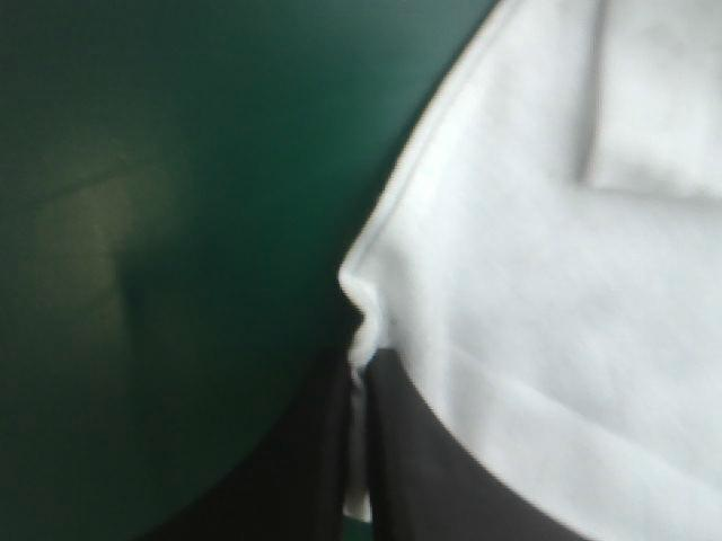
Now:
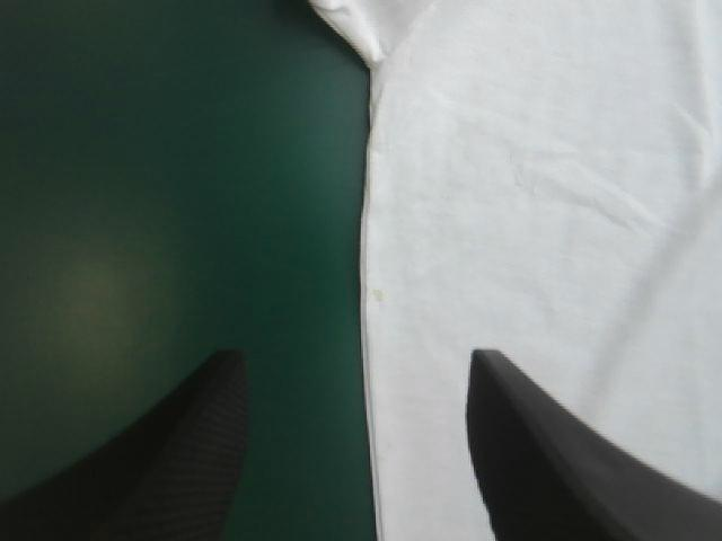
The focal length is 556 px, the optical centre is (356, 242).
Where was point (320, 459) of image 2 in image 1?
out of view
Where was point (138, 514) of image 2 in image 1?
on the gripper
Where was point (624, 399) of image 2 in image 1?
out of view
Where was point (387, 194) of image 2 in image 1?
[526, 385]
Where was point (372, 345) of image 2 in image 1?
out of view
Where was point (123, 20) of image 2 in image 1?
out of view
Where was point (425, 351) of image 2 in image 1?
out of view
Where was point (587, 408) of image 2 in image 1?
out of view
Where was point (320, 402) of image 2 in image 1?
out of view
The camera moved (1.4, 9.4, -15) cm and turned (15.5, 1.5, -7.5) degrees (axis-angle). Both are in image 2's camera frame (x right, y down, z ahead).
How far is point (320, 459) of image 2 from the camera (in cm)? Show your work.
Same point in image 1: out of view, so can't triangulate
Depth by eye ≈ 26.9 cm
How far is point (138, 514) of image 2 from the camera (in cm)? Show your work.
Same point in image 1: it moves with the camera, so can't triangulate
Depth by eye ≈ 6.4 cm
